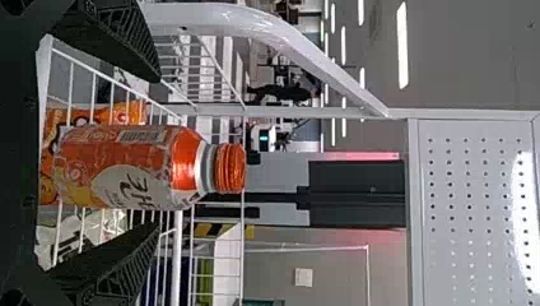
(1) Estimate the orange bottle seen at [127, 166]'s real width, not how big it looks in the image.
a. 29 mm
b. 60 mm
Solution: b. 60 mm
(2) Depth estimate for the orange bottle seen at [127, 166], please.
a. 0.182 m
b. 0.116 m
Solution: a. 0.182 m
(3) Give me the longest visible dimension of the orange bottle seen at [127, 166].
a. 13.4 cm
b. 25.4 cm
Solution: a. 13.4 cm
